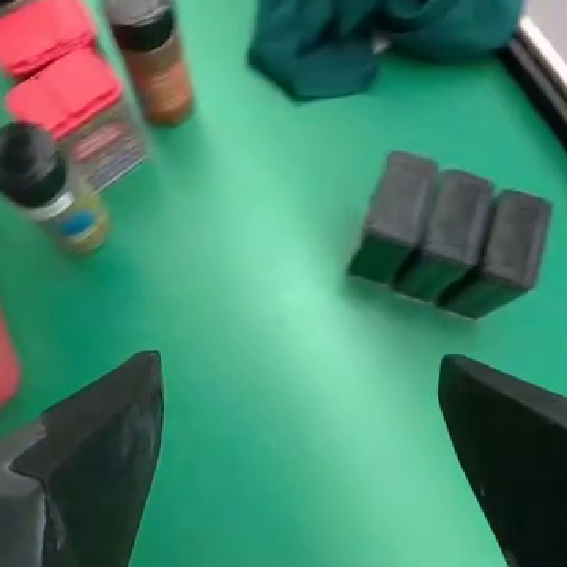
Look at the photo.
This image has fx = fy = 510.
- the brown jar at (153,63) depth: 33.6 cm
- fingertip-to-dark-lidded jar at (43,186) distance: 22.8 cm
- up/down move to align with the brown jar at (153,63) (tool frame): Up 7.6 cm
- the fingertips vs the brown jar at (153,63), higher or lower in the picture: Lower
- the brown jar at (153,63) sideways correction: Left 8.0 cm
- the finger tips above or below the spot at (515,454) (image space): Above
